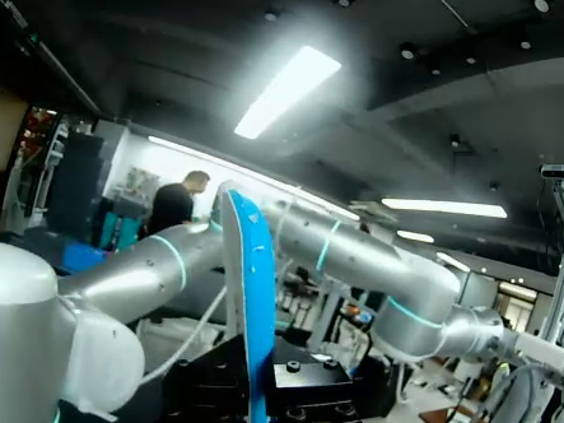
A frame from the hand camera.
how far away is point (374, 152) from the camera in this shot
356.9 centimeters.
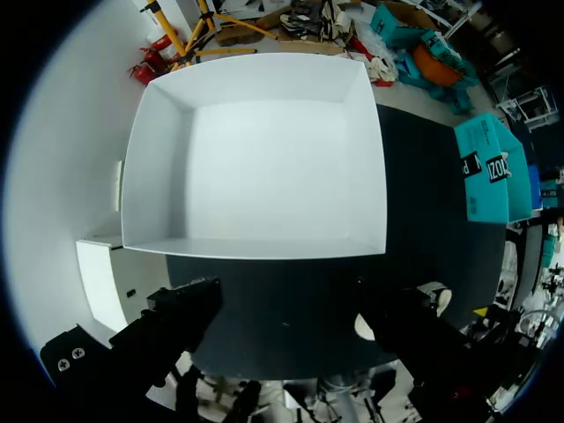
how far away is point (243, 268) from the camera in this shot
34.5 centimeters.
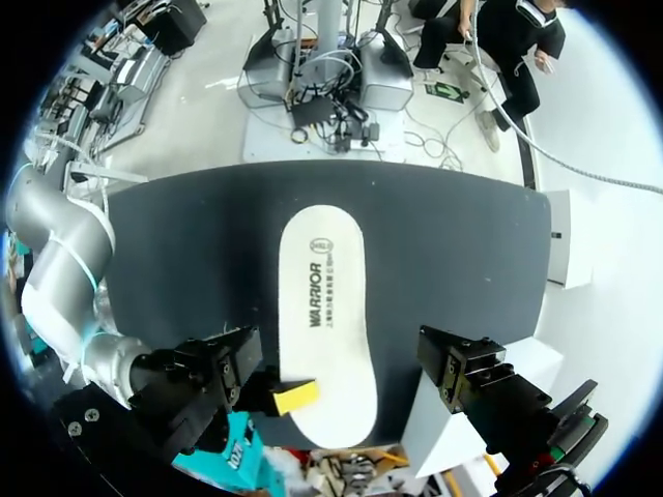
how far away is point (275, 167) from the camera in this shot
32.9 centimeters.
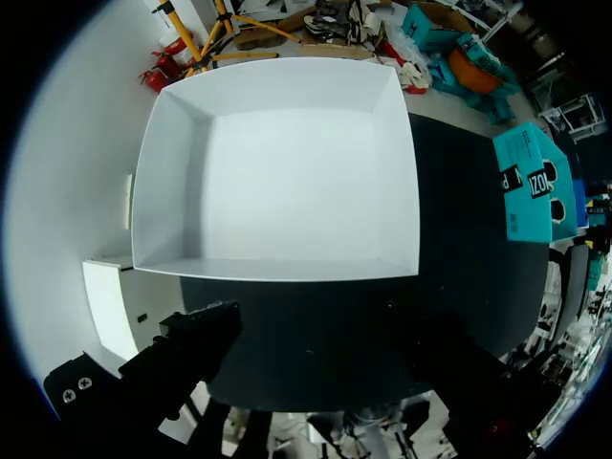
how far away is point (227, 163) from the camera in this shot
34.1 centimeters.
